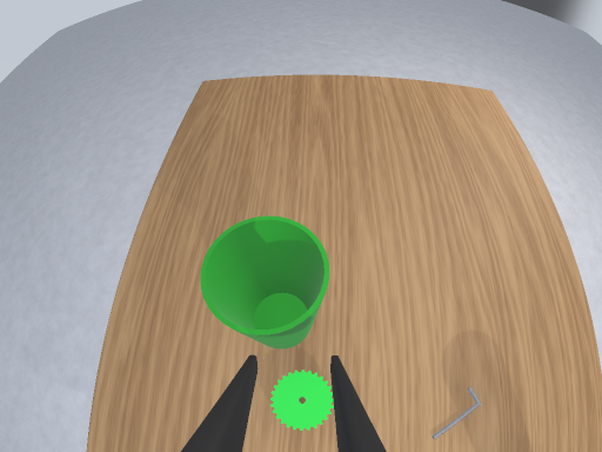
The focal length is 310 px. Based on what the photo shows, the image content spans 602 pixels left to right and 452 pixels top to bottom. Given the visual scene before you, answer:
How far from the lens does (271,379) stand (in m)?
0.234

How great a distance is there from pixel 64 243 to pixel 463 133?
1416 millimetres

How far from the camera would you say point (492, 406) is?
0.667ft

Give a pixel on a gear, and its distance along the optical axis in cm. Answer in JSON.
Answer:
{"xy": [302, 389], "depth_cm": 21.7}

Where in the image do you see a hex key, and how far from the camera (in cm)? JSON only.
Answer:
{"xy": [462, 416], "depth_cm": 20.1}

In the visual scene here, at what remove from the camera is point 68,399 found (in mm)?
712

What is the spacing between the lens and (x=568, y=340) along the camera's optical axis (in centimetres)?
22.2

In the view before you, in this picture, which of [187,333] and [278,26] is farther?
[278,26]

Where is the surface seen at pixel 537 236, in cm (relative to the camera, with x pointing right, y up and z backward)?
(27.8, -1.2, -29.2)

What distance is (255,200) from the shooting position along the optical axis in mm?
335

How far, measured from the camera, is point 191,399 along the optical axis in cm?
22.5

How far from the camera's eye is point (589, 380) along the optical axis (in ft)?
0.636

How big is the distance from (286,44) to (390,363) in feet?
6.837

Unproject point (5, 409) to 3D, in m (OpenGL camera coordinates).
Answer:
(-1.134, -0.701, -0.650)

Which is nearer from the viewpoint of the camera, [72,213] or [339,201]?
[339,201]

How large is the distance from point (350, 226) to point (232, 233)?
15.1 centimetres

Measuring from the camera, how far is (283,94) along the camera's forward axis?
446 millimetres

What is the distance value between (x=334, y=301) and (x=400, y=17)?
9.069ft

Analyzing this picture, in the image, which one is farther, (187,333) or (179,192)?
(179,192)

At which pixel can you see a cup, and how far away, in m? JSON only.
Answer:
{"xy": [266, 279], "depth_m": 0.250}
